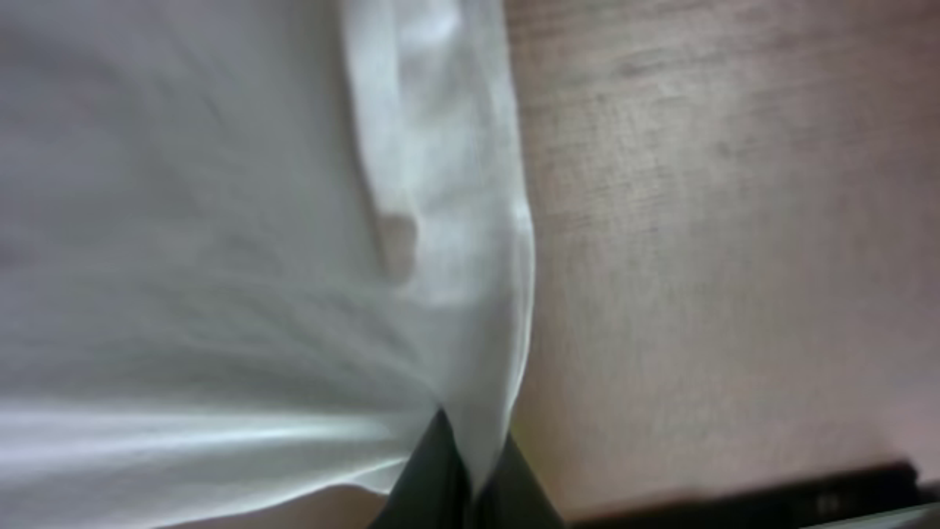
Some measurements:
1. what sideways move puts the gripper in line with the white fabric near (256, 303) in m? Round it. Answer in JSON. Positive means right.
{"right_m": -0.04}
2. wrist cam: the white fabric above or below the jaws' center line, how far
Report lengths in m. Round it. Answer in JSON. Use signs: + is up.
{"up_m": 0.03}
3. I'd like the distance from the camera to the white fabric. Report lengths in m. Round it. Answer in JSON.
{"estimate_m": 0.08}
